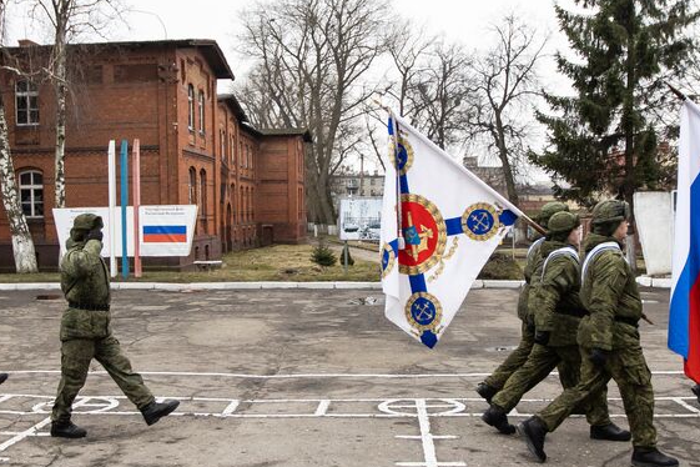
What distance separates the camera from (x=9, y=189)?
25.2m

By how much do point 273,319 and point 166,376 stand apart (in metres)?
5.29

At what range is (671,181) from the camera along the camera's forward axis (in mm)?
26489

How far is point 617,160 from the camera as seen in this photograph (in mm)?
26397

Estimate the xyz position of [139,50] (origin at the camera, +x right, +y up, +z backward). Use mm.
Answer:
(-8771, 7504, -30139)

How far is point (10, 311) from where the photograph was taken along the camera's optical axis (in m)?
16.1

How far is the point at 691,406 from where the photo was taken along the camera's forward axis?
7891mm

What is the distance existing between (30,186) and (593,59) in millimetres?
22688

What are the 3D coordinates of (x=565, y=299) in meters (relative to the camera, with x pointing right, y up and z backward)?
(1.84, -0.57, -6.39)

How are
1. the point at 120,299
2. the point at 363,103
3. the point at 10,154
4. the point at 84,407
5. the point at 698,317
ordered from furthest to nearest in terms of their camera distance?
the point at 363,103 → the point at 10,154 → the point at 120,299 → the point at 84,407 → the point at 698,317

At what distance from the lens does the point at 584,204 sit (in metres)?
27.1

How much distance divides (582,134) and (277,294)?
13.3 metres

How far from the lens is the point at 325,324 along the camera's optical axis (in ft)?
46.0

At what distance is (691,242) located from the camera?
6276mm

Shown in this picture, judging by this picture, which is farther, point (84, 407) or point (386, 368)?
point (386, 368)

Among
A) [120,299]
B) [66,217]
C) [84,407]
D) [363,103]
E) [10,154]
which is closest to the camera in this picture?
[84,407]

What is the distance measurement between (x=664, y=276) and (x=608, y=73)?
7.96m

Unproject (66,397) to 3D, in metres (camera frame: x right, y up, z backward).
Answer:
(-2.65, -1.53, -6.70)

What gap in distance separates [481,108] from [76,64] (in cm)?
2795

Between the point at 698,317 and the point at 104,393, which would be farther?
the point at 104,393

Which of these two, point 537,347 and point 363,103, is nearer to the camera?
point 537,347

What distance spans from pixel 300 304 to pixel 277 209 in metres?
33.8

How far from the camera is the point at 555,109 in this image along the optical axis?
26.9 m
